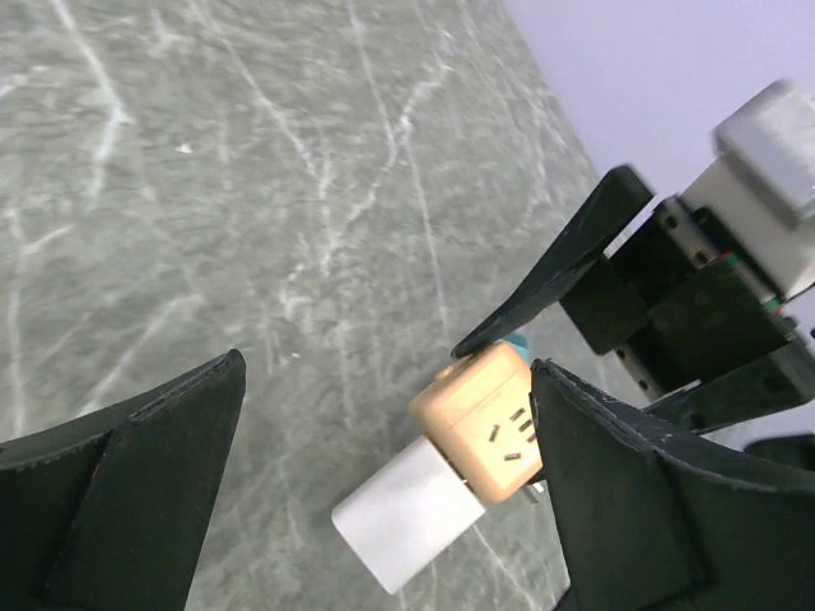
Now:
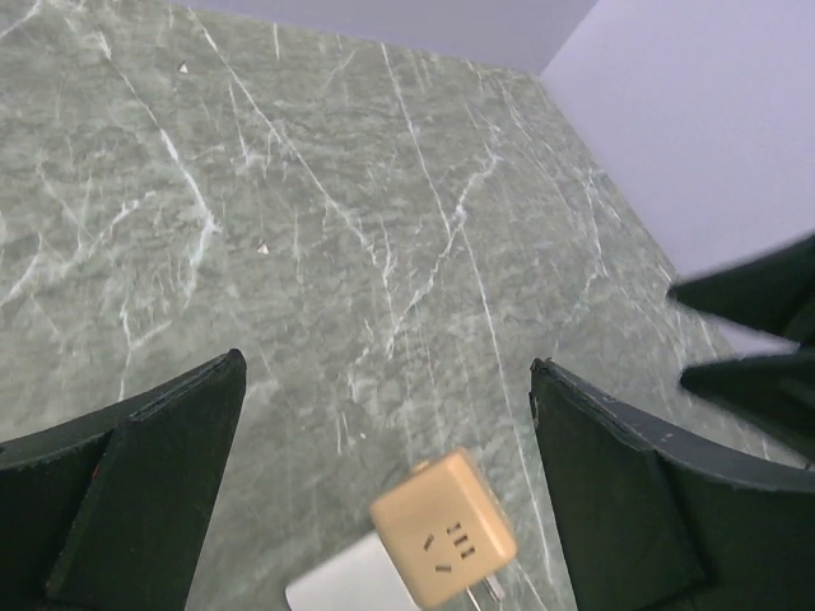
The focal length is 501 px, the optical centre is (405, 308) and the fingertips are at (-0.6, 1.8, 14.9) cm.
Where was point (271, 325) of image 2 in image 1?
[195, 234]
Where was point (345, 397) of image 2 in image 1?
[277, 315]
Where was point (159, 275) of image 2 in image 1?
[56, 170]
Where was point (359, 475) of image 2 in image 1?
[291, 395]
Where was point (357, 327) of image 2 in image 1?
[290, 241]
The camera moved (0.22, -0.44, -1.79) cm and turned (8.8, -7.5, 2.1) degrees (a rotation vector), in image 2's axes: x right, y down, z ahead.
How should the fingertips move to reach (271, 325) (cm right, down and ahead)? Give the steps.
Same point in image 1: (195, 234)
Lens distortion: small
Without the rotation = (195, 234) rotated by (-8.8, 7.5, -2.1) degrees = (269, 319)
Disparity in y = 319 - 325 = -6 px, too small to triangulate
Depth: about 35.2 cm
Right of the camera = (x - centre x) * depth / focal length = (271 - 405) * 35.2 / 501 = -9.4 cm
Down from the camera = (y - centre y) * depth / focal length = (325 - 308) * 35.2 / 501 = 1.2 cm
Offset = (right, down, depth) - fingertips = (-9.4, 1.2, 35.2) - (-0.6, 1.8, 14.9) = (-8.8, -0.6, 20.3) cm
Between the fingers? no
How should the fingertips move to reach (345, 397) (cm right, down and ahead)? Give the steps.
Same point in image 1: (277, 315)
Lens distortion: small
Without the rotation = (277, 315) rotated by (-8.8, 7.5, -2.1) degrees = (345, 395)
Disparity in y = 395 - 397 = -2 px, too small to triangulate
Depth: about 35.1 cm
Right of the camera = (x - centre x) * depth / focal length = (345 - 405) * 35.1 / 501 = -4.2 cm
Down from the camera = (y - centre y) * depth / focal length = (397 - 308) * 35.1 / 501 = 6.2 cm
Offset = (right, down, depth) - fingertips = (-4.2, 6.2, 35.1) - (-0.6, 1.8, 14.9) = (-3.6, 4.4, 20.2) cm
Between the fingers? no
